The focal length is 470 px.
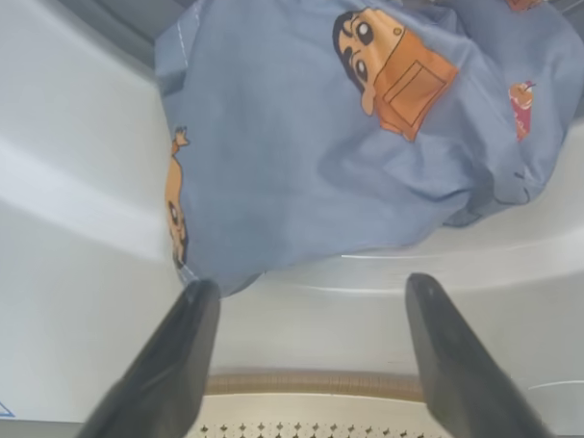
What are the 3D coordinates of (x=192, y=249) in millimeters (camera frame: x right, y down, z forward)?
(-31, 10, 155)

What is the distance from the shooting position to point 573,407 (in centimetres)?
34.3

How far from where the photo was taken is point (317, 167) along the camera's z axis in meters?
0.130

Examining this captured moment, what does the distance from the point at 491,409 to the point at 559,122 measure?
134mm

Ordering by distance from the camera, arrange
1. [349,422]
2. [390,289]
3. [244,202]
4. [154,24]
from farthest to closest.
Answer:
[349,422]
[390,289]
[154,24]
[244,202]

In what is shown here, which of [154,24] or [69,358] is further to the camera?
[69,358]

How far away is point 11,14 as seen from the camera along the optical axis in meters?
0.163

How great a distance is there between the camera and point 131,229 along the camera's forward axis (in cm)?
22.6

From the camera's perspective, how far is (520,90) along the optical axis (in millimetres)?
160

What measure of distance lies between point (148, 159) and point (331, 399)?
18.8cm

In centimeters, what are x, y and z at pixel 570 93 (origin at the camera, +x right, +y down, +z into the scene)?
(10.1, -4.5, 16.4)

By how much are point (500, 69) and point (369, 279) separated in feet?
0.399

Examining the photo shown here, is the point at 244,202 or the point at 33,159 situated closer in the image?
the point at 244,202

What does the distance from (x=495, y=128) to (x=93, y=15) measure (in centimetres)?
14.2

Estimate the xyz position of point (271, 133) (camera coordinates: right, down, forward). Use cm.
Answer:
(-0.6, -2.4, 13.4)

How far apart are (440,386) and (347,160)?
0.077 m

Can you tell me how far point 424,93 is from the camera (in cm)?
15.7

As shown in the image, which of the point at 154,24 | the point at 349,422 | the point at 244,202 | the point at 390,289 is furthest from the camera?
the point at 349,422

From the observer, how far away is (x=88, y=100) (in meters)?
0.187

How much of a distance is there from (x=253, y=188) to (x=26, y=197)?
4.93 inches

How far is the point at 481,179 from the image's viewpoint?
6.11 inches

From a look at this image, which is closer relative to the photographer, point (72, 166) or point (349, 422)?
point (72, 166)

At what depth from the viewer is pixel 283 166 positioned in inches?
5.15
